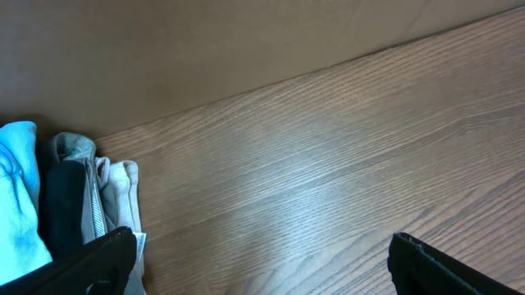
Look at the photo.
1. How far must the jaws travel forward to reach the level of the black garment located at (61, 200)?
About 13.7 cm along the axis.
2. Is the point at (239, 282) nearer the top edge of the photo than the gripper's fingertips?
No.
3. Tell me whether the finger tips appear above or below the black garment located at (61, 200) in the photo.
In the photo, the finger tips are below the black garment located at (61, 200).
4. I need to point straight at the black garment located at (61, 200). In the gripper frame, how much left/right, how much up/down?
Shift 19.7 cm to the left and 8.7 cm down.
